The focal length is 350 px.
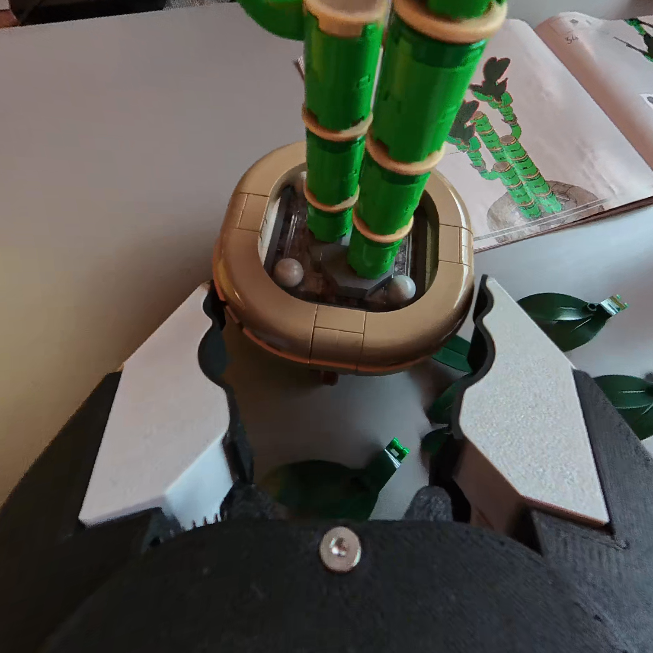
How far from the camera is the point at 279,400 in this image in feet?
0.51

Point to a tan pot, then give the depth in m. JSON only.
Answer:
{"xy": [340, 331], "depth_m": 0.112}

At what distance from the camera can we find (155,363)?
9.3 cm

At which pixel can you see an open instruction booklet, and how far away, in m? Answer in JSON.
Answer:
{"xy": [587, 124], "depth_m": 0.217}

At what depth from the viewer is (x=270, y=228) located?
12.9 cm

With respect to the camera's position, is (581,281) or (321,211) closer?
(321,211)

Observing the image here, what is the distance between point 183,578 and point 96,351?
139 millimetres

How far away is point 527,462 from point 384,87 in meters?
0.07

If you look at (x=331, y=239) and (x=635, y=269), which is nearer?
(x=331, y=239)

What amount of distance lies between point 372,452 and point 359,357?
5.7cm

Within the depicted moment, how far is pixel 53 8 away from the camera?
0.24m

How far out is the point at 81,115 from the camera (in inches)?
8.18

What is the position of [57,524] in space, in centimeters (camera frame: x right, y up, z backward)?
(-4.3, -3.2, -6.2)

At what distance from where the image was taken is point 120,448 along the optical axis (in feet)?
0.24

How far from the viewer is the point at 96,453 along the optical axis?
0.238 ft

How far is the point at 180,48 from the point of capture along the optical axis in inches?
9.13

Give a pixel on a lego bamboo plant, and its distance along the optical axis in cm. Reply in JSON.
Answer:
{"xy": [411, 124], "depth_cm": 6.3}

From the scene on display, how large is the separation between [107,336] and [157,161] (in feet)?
0.34

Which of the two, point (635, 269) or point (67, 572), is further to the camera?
point (635, 269)

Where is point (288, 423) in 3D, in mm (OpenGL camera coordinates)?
(-15, -41, -153)
